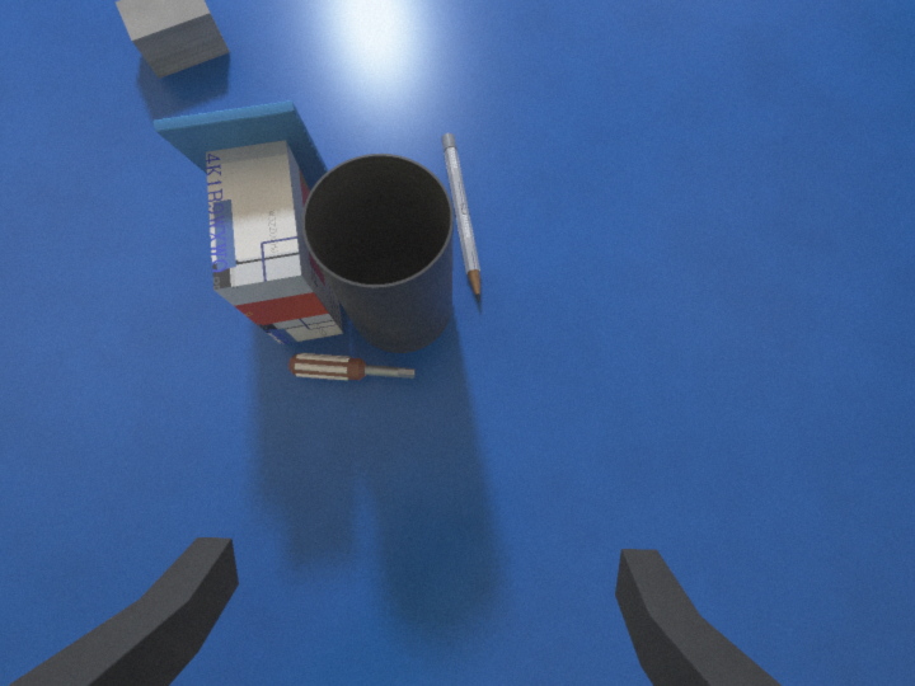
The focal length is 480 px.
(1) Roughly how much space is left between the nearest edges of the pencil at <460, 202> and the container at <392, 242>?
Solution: 14 millimeters
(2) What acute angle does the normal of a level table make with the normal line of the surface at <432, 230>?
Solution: 90 degrees
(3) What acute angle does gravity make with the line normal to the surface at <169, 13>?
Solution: 0 degrees
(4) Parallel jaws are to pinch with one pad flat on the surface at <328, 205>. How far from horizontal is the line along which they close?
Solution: 0 degrees
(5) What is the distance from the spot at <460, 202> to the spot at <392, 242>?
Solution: 62 millimeters
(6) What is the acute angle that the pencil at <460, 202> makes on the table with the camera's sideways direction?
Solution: 81 degrees
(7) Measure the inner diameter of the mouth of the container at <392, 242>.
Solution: 65 millimeters
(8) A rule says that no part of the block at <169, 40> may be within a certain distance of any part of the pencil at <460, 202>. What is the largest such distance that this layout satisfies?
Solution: 185 millimeters
